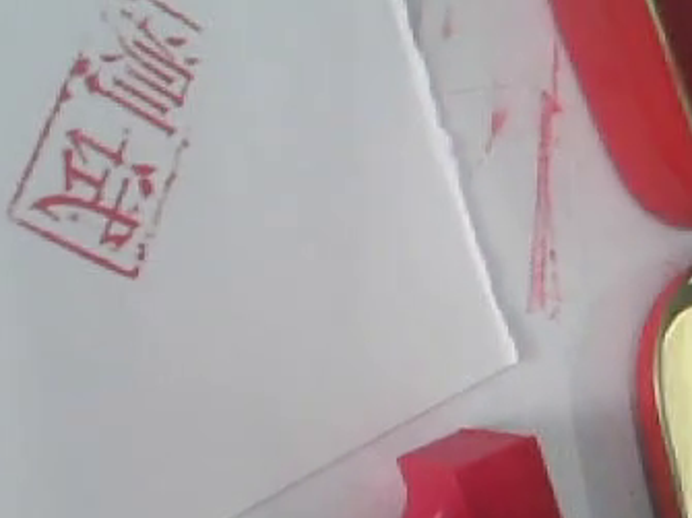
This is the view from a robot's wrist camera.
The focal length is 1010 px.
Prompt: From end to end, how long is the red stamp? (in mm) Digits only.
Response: 40

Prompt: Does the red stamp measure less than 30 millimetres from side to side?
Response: yes

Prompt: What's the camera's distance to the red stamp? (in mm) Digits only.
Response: 146

